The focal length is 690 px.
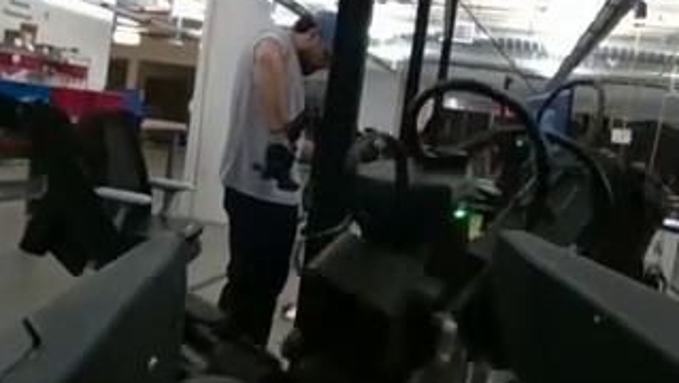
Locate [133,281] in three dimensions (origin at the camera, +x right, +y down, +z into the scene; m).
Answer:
(-0.026, 0.011, 0.085)

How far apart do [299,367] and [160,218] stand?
327.0cm

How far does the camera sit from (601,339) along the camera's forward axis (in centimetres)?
8.0

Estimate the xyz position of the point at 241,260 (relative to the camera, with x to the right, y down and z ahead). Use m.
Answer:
(-0.345, 0.238, 2.414)

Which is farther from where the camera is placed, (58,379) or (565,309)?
(565,309)

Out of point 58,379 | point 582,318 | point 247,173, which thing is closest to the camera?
point 58,379

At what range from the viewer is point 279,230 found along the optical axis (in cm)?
235.6

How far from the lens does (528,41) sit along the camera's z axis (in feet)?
18.13

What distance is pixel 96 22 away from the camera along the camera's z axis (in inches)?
218.53

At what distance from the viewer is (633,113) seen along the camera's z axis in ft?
18.44

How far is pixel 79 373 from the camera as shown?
0.07 m

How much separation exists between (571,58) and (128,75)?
353.2 centimetres

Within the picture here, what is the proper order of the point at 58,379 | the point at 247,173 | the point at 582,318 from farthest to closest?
1. the point at 247,173
2. the point at 582,318
3. the point at 58,379

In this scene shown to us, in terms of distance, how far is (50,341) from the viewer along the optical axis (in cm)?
6.9

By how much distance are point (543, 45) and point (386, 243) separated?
5.56 m

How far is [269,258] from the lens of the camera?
2.38 m

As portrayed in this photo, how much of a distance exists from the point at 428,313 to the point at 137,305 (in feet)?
0.81

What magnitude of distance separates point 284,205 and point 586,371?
2.26m

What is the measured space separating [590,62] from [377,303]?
18.786 ft

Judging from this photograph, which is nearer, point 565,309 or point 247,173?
point 565,309

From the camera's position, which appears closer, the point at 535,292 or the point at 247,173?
the point at 535,292

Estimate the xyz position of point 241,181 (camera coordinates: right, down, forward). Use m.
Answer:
(-0.342, -0.035, 2.375)

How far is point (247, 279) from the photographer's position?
241.1 centimetres
